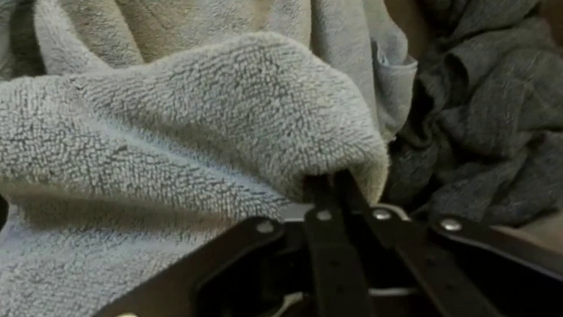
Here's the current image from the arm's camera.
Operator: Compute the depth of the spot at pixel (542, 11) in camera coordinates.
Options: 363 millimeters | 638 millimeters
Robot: 638 millimeters
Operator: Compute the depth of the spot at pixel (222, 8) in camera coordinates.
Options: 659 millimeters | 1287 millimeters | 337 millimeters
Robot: 337 millimeters
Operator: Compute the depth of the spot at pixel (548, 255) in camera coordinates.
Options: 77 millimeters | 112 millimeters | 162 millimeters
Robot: 112 millimeters
